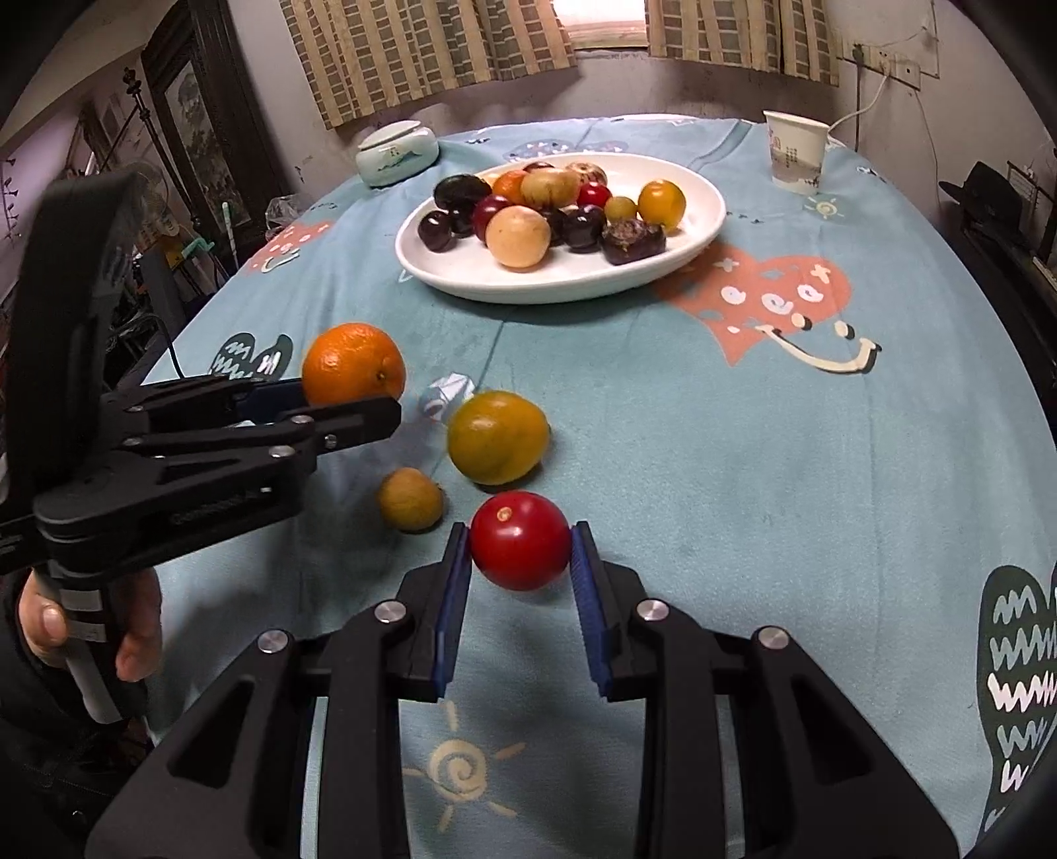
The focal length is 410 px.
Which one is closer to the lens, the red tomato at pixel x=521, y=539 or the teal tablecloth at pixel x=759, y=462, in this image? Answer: The red tomato.
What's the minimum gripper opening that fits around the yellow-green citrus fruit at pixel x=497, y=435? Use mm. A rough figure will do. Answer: ~39 millimeters.
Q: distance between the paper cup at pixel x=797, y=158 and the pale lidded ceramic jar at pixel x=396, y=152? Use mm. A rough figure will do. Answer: ~532 millimeters.
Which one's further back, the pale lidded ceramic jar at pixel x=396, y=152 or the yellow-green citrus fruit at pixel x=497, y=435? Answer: The pale lidded ceramic jar.
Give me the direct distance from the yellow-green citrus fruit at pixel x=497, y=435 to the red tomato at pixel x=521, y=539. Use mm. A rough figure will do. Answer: ~57 millimeters.
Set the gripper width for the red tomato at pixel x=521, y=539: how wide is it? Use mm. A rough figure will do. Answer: ~28 millimeters.
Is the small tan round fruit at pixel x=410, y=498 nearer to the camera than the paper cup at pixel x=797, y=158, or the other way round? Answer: The small tan round fruit.
